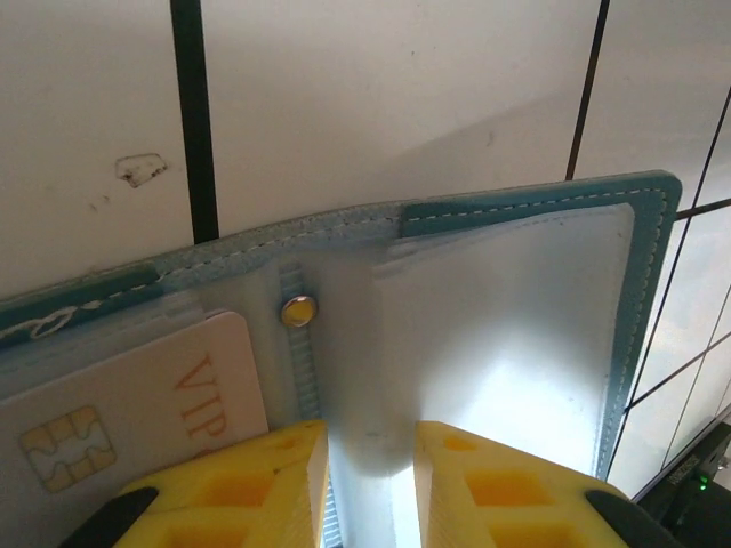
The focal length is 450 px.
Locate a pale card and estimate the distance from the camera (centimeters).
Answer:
[149,400], 6.7 centimeters

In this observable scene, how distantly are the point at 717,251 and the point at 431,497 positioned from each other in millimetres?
235

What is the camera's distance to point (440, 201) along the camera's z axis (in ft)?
0.282

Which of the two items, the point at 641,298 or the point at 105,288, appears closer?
the point at 105,288

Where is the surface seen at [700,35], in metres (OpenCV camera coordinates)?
(0.106, -0.076, 0.141)

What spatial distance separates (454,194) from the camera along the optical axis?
3.88 inches

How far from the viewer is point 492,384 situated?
0.326 ft

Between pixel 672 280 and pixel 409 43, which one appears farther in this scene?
pixel 672 280

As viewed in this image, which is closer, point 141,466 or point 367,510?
point 141,466

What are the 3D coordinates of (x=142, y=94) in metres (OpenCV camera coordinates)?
(-0.029, -0.024, 0.059)

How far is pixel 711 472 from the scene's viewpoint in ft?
1.244

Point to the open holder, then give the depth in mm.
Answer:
[514, 308], 96 mm

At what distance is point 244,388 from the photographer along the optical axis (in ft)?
0.250

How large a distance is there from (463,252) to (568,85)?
2.28 inches

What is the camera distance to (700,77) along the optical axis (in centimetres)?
15.1

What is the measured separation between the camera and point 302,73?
0.231 feet

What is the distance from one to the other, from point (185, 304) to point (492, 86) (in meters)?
0.076

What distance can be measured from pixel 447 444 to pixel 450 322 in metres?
0.024

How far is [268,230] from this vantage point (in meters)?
0.075
